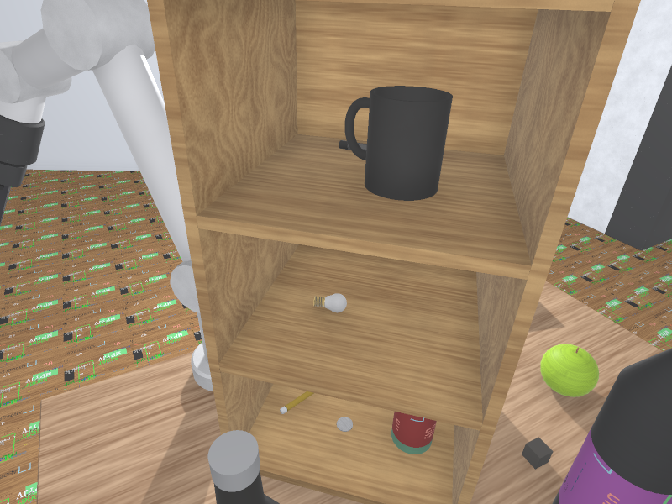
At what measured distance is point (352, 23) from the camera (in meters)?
0.520

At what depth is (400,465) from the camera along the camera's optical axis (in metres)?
0.565

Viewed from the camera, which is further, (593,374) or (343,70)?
(593,374)

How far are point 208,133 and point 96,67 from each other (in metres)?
0.208

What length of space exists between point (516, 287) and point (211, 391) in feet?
1.647

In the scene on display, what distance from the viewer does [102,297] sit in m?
1.876

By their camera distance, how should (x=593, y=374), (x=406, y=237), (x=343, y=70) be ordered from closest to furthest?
(x=406, y=237)
(x=343, y=70)
(x=593, y=374)

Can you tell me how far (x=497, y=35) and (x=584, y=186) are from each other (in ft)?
8.084

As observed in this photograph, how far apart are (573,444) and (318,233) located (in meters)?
0.525

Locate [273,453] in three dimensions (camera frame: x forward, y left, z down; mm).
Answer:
(575, 84, 270)

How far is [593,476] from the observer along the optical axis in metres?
0.438

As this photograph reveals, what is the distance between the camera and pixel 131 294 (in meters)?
1.902

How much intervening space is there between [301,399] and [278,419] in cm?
4.5

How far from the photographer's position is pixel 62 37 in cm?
46.3

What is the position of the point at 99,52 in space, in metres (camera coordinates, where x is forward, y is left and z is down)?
(0.456, 0.251, -0.212)

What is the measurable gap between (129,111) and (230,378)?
333 millimetres

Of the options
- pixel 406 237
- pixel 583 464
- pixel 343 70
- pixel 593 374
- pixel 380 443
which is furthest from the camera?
pixel 593 374

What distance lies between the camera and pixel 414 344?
504mm

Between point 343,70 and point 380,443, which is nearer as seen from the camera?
point 343,70

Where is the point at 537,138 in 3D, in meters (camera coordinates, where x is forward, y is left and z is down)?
(0.372, -0.174, -0.099)

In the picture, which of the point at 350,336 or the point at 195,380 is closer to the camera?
the point at 350,336

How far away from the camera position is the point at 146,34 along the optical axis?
501 mm

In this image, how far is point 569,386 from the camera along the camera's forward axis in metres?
0.653
